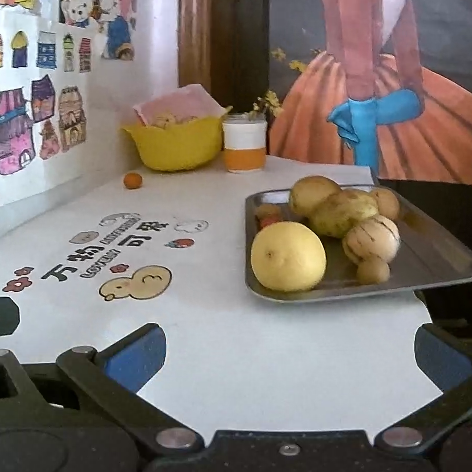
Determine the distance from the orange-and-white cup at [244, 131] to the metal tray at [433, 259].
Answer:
0.443 m.
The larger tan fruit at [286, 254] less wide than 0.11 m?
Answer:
Yes.
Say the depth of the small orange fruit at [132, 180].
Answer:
0.602 m.
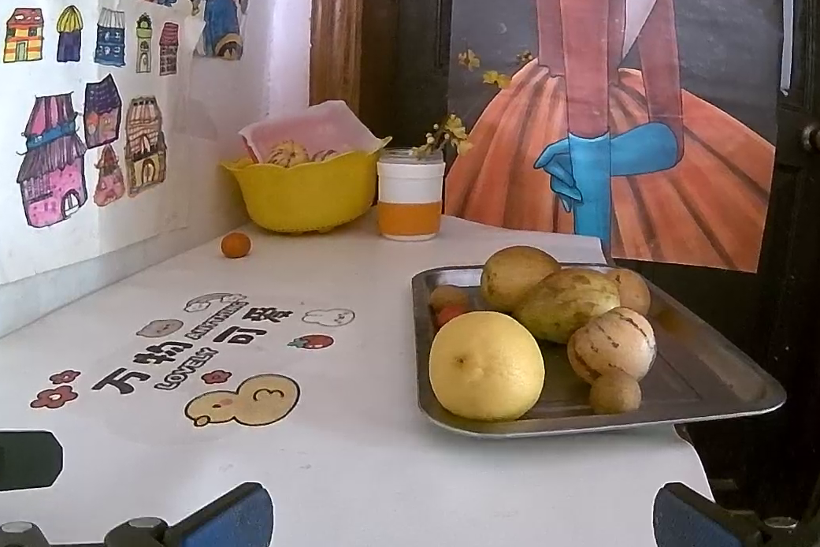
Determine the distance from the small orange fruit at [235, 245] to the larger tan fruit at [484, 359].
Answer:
0.434 m.
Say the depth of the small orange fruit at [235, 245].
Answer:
0.596 m.
